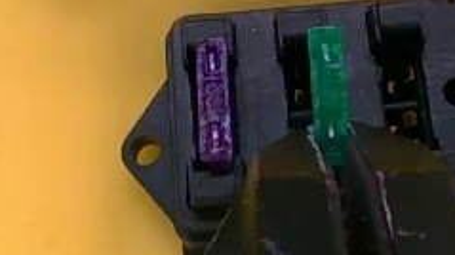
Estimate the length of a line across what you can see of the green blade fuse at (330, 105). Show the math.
Actual span ≈ 2.1 cm
Edges: (325, 26), (334, 167)
Apparent span = √((334 - 325)² + (167 - 26)²) = 141 px
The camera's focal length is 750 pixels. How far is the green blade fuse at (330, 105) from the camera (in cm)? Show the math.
Depth = focal length × actual span / apparent span = 750 × 2.1 / 141 = 11.2 cm
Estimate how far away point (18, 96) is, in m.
0.146
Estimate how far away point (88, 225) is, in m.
0.137
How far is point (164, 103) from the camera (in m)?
0.137
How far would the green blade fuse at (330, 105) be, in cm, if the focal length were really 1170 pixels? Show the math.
Depth = focal length × actual span / apparent span = 1170 × 2.1 / 141 = 17.4 cm
